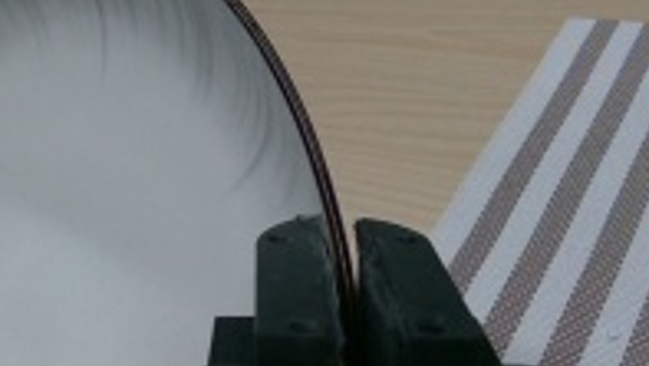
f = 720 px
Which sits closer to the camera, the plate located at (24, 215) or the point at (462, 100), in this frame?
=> plate located at (24, 215)
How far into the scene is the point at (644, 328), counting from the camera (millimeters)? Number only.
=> 239
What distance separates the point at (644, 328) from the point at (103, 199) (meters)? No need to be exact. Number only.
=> 0.18
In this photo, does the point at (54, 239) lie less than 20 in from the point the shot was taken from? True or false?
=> True
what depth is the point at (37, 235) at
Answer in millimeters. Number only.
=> 163
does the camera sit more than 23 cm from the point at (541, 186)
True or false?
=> True
